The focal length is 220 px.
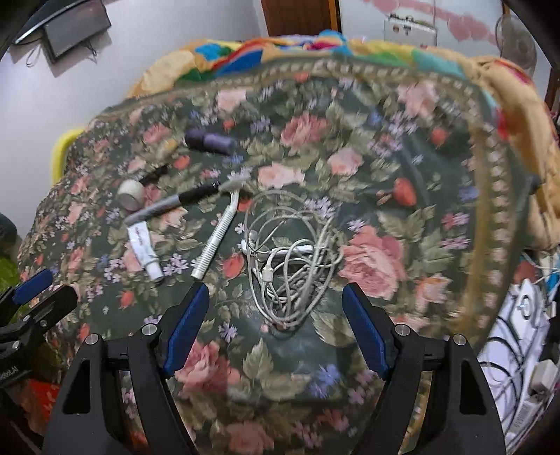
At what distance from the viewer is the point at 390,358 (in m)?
0.060

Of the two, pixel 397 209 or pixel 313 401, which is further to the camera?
pixel 397 209

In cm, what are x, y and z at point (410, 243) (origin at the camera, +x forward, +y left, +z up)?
(15.6, -11.6, -1.0)

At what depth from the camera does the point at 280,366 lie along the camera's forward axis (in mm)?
127

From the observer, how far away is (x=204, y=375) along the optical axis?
130 millimetres

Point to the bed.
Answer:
[368,157]

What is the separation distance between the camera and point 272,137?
0.248 meters

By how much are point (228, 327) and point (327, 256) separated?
0.093 m

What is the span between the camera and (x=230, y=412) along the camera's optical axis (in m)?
0.112

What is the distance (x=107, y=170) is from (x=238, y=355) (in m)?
0.423

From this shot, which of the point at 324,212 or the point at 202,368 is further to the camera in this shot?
the point at 324,212

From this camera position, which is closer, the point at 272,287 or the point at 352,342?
the point at 352,342

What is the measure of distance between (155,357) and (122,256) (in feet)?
0.631

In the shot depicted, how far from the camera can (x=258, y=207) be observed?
0.653ft

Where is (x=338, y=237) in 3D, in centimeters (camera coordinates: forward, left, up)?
(16.8, -5.3, -0.5)

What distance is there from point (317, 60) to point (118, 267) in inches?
14.54

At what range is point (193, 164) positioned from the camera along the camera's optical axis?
25.7 cm

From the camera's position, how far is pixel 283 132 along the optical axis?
0.241 m

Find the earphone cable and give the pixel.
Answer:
[287, 265]
